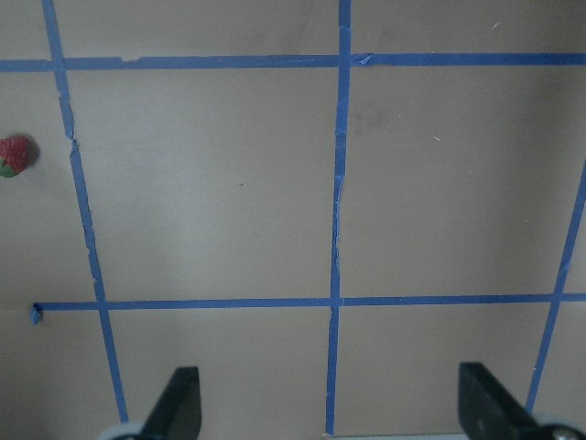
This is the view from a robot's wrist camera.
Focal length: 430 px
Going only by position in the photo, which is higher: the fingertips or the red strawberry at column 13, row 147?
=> The red strawberry at column 13, row 147
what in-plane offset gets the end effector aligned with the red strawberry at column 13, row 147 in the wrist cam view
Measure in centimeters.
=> Left: 25.8 centimeters and up: 10.0 centimeters
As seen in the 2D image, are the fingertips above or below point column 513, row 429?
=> Above
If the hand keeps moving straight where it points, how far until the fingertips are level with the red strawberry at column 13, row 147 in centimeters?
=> 21.5 centimeters
